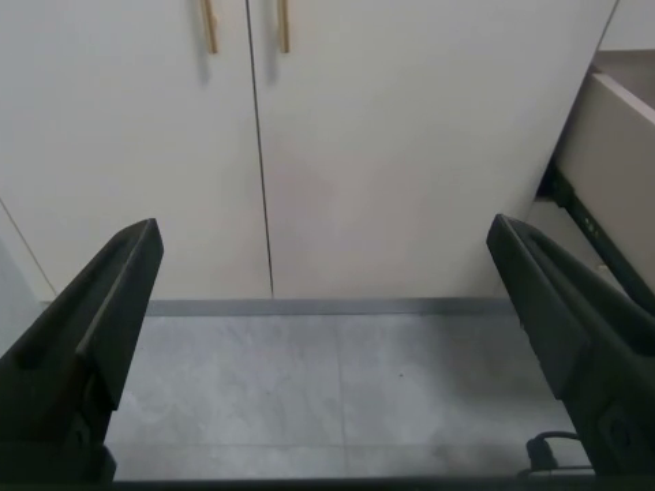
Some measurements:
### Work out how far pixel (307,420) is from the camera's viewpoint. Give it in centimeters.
80.0 centimeters

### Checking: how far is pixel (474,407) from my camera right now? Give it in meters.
0.830 meters

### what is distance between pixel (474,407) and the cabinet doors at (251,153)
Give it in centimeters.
60.8 centimeters

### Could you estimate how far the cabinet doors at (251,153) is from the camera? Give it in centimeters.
61.9 centimeters

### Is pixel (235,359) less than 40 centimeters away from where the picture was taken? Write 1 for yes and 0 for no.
0

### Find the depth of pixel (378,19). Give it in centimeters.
51.2 centimeters

